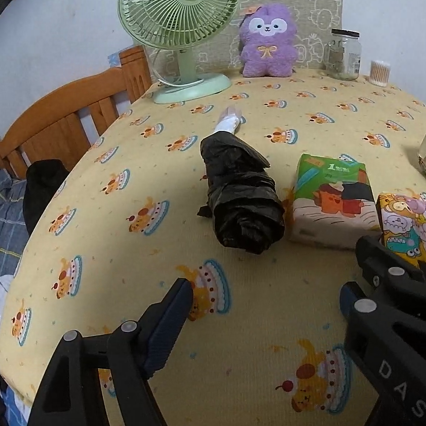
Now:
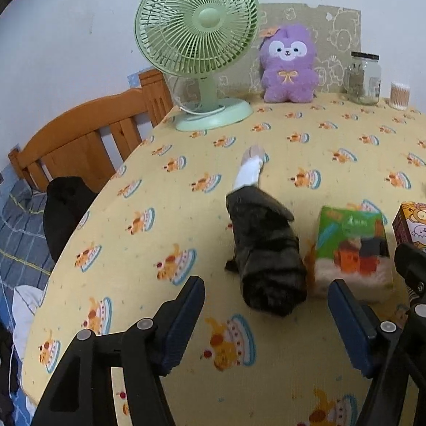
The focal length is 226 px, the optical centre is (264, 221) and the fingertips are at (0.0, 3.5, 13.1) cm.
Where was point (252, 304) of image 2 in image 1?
[224, 240]
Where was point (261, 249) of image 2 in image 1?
[234, 184]
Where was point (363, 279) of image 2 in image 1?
[346, 220]
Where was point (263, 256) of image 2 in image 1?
[236, 189]
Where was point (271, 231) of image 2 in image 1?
[245, 172]
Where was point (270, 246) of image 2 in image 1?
[245, 182]
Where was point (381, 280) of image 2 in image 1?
[367, 221]
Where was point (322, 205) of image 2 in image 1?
[300, 154]
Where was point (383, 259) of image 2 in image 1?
[367, 203]
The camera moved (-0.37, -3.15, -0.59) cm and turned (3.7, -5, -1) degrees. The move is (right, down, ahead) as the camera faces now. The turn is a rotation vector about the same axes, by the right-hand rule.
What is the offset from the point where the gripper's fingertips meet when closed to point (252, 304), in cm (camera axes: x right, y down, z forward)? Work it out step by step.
Same point in image 1: (224, 240)
Lens distortion: too large to triangulate
Depth by eye ≈ 12.5 cm
Right of the camera ≈ -0.7 cm
Down from the camera ≈ 4.8 cm
Offset = (right, down, depth) − fingertips = (-0.7, 4.8, 12.5) − (0.0, 3.5, 13.1) = (-0.7, 1.3, -0.6) cm
Between the fingers? maybe
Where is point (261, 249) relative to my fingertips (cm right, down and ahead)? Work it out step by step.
Same point in image 1: (234, 184)
Lens distortion: small
Corrected for the turn = (234, 184) rotated by (-3.7, 5, 1) degrees = (255, 199)
Shift in y = 199 − 249 = -50 px
Pixels from centre = 199 − 221 = -22 px
Depth = (focal length × move down − pixels from centre × move ahead) / shift = (226 × (-3.15) − (-22) × (-0.59)) / (-50) = (-711.9 − 12.98) / (-50) = -724.88 / (-50) = 14.5 cm
Right of the camera = (x − centre x) × depth / focal length = (261 − 264) × 14.5 / 226 = -0.2 cm
Down from the camera = (y − centre y) × depth / focal length = (249 − 221) × 14.5 / 226 = 1.8 cm
Offset = (right, down, depth) − fingertips = (-0.2, 1.8, 14.5) − (0.0, 3.5, 13.1) = (-0.2, -1.7, 1.4) cm
Between the fingers? no
